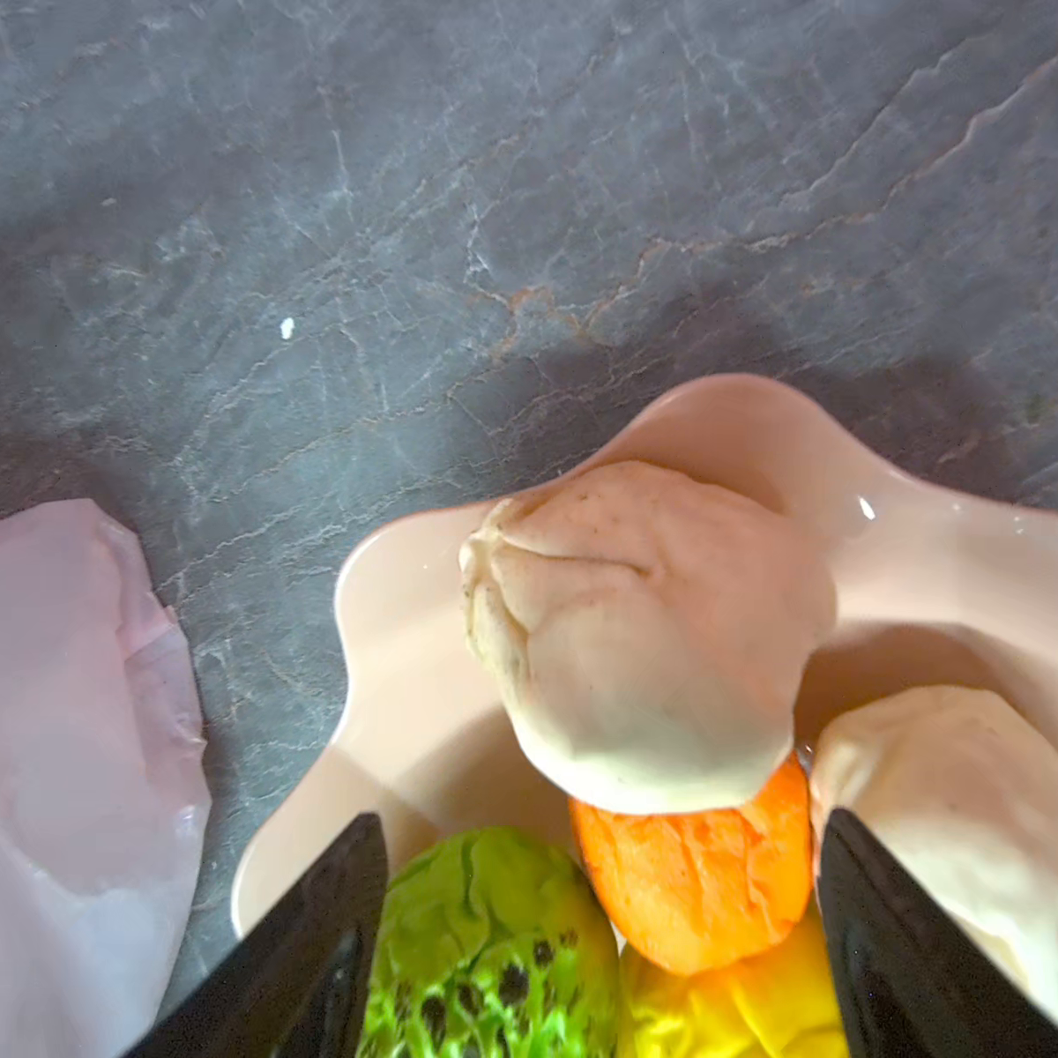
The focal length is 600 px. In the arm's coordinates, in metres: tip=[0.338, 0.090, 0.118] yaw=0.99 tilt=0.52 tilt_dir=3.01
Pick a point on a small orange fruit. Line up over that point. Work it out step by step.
Small orange fruit: at (703, 888)
Going straight down, the gripper lands at: (614, 787)
Error right in the image ≈ 0.016 m
Error up in the image ≈ -0.031 m
Image right, in the arm's axes = (cos(yaw), sin(yaw)) = (cos(0.99), sin(0.99)) = (0.549, 0.836)
Image up, in the arm's axes = (-sin(yaw), cos(yaw)) = (-0.836, 0.549)
Move = error right · image right + error up · image up = 0.016 · (0.549, 0.836) + (-0.031) · (-0.836, 0.549) = (0.035, -0.004) m
New position = tip + move = (0.338, 0.090) + (0.035, -0.004) = (0.373, 0.086) m
Length of the move = √(0.035² + (-0.004)²) = 0.035 m
Lined up already (within 0.02 m)? 0.035 ≥ 0.02, so no
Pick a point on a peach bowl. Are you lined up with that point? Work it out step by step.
Peach bowl: at (1042, 597)
Going straight down, the gripper lands at: (614, 787)
Error right in the image ≈ 0.091 m
Error up in the image ≈ 0.033 m
Image right, in the arm's axes = (cos(yaw), sin(yaw)) = (cos(0.99), sin(0.99)) = (0.549, 0.836)
Image up, in the arm's axes = (-sin(yaw), cos(yaw)) = (-0.836, 0.549)
Move = error right · image right + error up · image up = 0.091 · (0.549, 0.836) + 0.033 · (-0.836, 0.549) = (0.022, 0.094) m
New position = tip + move = (0.338, 0.090) + (0.022, 0.094) = (0.360, 0.184) m
Length of the move = √(0.022² + 0.094²) = 0.097 m
Lined up (within 0.02 m)? 0.097 ≥ 0.02, so no
